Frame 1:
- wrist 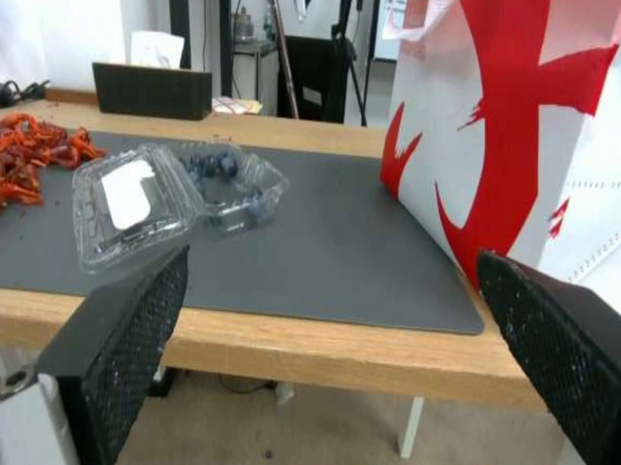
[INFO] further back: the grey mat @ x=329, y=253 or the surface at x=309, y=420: the surface at x=309, y=420
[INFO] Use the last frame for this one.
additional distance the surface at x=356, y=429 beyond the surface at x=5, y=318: 90.1 centimeters
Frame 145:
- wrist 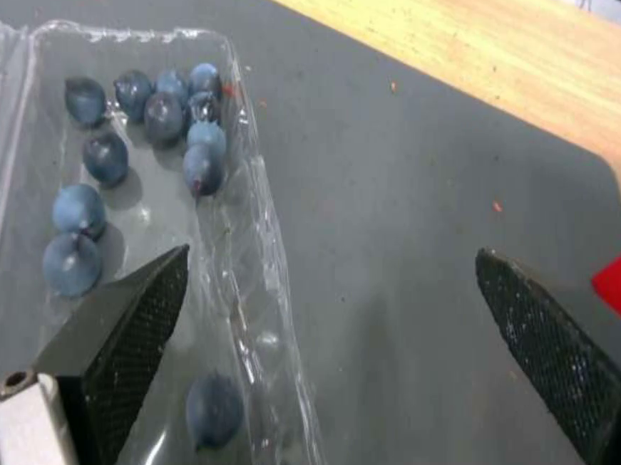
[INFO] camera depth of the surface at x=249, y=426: 13.3 centimeters
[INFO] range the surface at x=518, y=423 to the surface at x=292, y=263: 11.8 centimeters
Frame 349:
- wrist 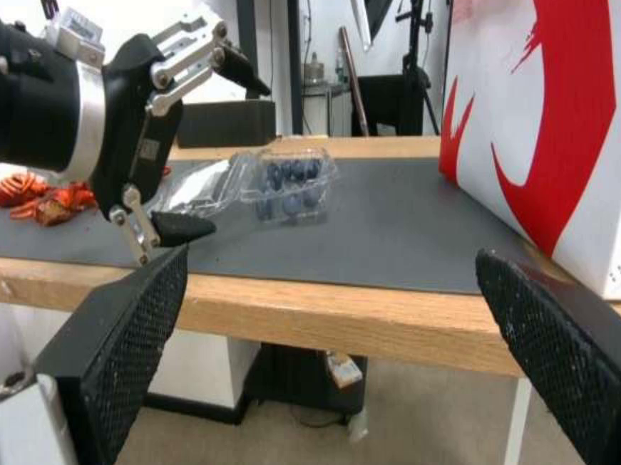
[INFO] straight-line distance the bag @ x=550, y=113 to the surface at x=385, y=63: 262.5 centimeters
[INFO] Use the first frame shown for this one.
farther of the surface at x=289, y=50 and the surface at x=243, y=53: the surface at x=289, y=50
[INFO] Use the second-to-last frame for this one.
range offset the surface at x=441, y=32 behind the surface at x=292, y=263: 15.7 centimeters
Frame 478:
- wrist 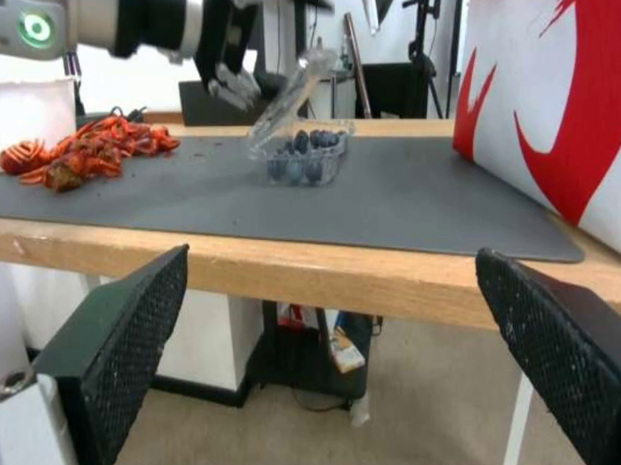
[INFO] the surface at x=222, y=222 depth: 28.3 centimeters
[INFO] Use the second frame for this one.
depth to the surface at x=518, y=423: 15.8 centimeters
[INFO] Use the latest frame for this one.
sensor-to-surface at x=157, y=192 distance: 36.2 centimeters
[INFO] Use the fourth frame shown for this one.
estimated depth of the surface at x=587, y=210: 23.3 centimeters
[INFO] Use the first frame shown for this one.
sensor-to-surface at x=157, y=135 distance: 63.5 centimeters
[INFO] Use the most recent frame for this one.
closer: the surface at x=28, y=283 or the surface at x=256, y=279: the surface at x=256, y=279
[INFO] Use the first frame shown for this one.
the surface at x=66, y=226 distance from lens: 34.6 centimeters
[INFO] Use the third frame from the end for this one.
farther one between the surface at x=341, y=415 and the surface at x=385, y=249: the surface at x=385, y=249
